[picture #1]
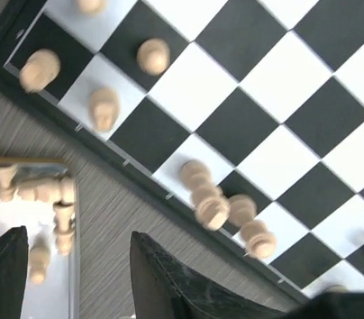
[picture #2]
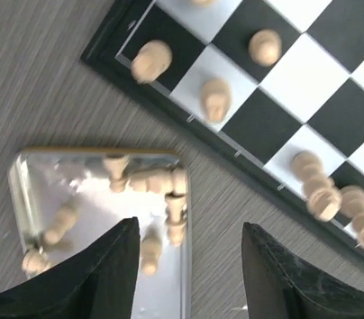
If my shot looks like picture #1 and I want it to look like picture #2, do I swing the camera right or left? left
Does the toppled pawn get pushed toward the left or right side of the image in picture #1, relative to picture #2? left
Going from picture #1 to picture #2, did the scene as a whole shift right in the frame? yes
